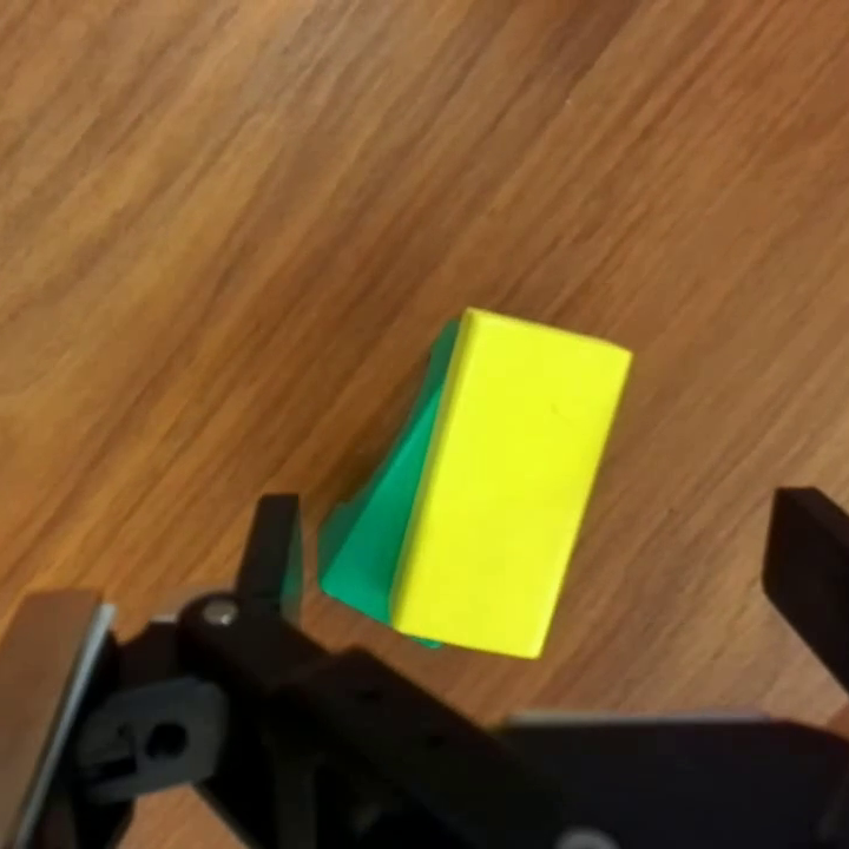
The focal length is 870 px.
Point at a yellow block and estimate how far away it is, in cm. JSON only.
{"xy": [511, 482], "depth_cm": 16.0}
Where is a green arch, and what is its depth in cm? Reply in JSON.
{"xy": [381, 538], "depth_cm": 17.5}
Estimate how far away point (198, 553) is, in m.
0.20
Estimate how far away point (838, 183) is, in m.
0.19
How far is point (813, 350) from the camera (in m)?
0.20
